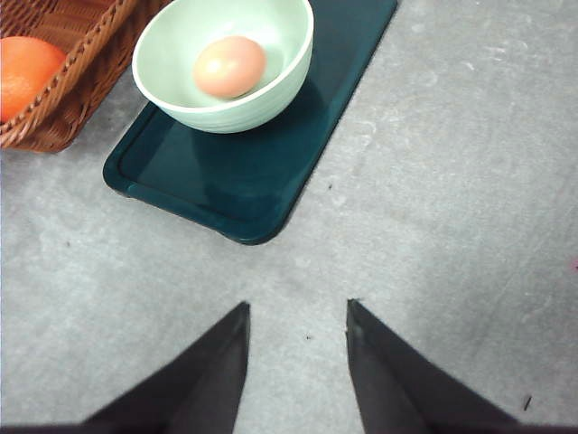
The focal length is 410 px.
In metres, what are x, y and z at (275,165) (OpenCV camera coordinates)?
(-0.016, -0.038, 0.307)

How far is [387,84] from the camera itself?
1.065ft

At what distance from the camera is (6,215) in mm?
342

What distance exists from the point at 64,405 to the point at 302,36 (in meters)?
0.296

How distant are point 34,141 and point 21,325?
142mm

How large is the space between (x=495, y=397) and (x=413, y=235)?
10.1cm

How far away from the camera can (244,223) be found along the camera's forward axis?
0.939 feet

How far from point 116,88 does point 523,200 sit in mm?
354

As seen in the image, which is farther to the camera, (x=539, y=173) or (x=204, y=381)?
(x=539, y=173)

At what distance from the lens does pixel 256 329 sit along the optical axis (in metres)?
0.261

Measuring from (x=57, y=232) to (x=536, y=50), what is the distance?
1.301 feet

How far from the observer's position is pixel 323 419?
0.232m

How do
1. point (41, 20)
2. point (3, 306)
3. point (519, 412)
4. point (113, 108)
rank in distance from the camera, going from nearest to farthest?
point (519, 412) < point (3, 306) < point (113, 108) < point (41, 20)

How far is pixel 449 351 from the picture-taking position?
0.234m

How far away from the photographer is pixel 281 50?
32.9cm

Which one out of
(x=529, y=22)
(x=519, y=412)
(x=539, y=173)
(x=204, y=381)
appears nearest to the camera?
(x=204, y=381)

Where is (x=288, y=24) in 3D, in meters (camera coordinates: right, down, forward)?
(-0.006, -0.146, 0.314)

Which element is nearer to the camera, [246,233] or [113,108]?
[246,233]

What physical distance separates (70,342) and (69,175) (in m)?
0.142

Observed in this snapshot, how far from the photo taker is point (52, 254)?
315 mm

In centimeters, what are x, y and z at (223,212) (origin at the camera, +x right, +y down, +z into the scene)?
(-5.3, -0.2, 29.7)

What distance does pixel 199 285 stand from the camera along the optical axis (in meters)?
0.281

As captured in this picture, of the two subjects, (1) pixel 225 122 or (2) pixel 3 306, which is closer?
(1) pixel 225 122
